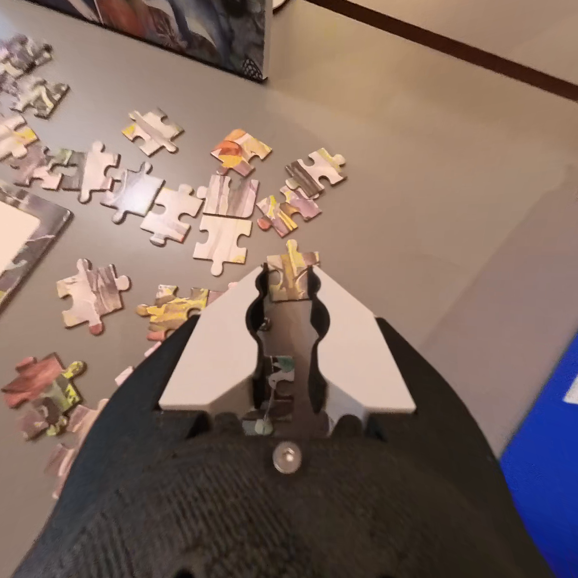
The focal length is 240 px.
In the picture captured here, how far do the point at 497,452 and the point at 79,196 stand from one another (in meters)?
0.300

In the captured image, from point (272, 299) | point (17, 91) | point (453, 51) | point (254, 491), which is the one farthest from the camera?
point (453, 51)

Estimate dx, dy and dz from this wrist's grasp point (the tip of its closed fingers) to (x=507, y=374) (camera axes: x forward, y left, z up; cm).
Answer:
(-1.2, -12.7, -6.4)

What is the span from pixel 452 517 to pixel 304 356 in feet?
0.335

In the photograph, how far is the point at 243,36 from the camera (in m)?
0.176

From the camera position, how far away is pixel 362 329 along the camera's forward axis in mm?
88

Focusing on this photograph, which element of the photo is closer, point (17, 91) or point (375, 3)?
point (17, 91)

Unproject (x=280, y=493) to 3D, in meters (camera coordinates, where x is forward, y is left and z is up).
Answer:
(0.045, 0.002, -0.038)

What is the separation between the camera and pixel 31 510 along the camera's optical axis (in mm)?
121

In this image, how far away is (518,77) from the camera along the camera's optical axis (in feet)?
0.664

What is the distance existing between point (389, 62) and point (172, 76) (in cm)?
18.1

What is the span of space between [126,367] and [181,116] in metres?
0.185

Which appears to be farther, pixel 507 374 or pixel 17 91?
pixel 17 91

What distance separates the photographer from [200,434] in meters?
0.061

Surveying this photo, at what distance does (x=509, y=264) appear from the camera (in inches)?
6.25

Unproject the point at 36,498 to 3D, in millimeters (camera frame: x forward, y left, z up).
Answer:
(122, 127, -106)

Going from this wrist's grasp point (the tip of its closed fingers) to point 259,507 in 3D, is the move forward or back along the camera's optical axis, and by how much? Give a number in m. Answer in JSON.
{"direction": "back", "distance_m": 0.110}

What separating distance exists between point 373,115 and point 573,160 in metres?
0.152

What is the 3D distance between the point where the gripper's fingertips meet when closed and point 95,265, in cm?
12.4

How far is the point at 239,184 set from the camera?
173 millimetres

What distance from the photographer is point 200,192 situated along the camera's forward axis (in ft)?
0.555

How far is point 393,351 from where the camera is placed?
0.079 m

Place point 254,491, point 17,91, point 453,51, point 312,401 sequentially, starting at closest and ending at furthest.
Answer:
1. point 254,491
2. point 312,401
3. point 17,91
4. point 453,51

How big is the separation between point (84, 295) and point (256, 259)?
107mm

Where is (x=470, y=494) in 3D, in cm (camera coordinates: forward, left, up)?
(4.8, -3.6, -4.0)

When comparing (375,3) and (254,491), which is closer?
(254,491)

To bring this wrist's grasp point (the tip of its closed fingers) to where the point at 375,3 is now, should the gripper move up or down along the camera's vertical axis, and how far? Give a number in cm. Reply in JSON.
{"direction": "up", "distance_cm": 24.9}
